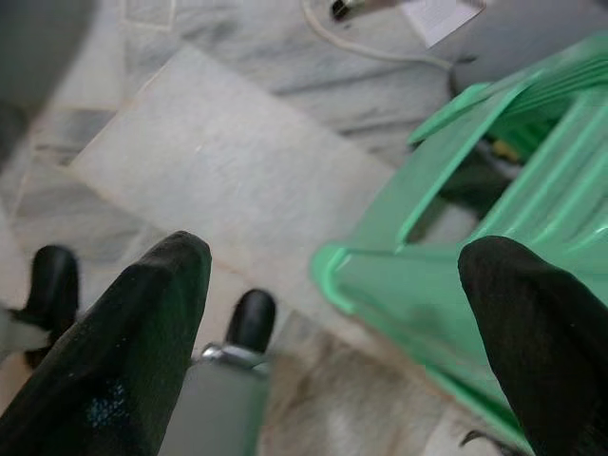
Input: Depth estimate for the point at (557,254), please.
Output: Close to 0.238 metres.
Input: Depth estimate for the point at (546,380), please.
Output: Close to 0.068 metres.
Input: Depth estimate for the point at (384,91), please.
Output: Close to 0.669 metres.
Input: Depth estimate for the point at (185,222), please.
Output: Close to 0.636 metres.
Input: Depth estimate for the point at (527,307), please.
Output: Close to 0.072 metres.
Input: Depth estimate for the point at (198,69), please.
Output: Close to 0.645 metres.
